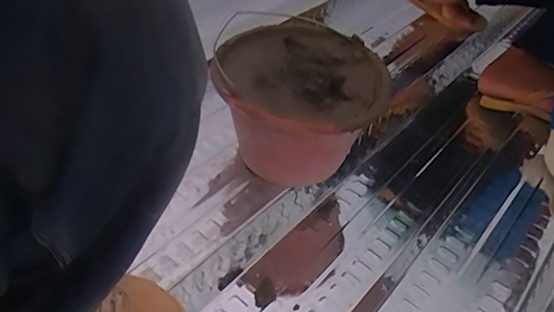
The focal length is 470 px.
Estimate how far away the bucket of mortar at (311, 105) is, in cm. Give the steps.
Endpoints: (211, 77), (390, 77)
Actual size: about 25.9 cm
Size in the image = 390 - 211 = 179 px
Depth = focal length * actual size / size in the image = 470 * 25.9 / 179 = 68.0 cm
